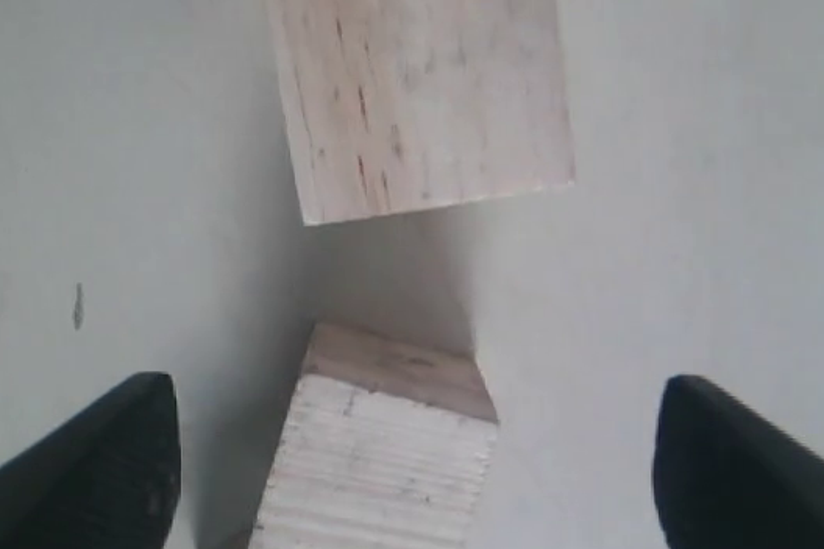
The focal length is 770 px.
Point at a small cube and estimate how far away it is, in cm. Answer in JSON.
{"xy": [381, 460], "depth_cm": 18.4}
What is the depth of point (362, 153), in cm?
16.2
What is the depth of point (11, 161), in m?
0.22
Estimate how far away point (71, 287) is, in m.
0.23
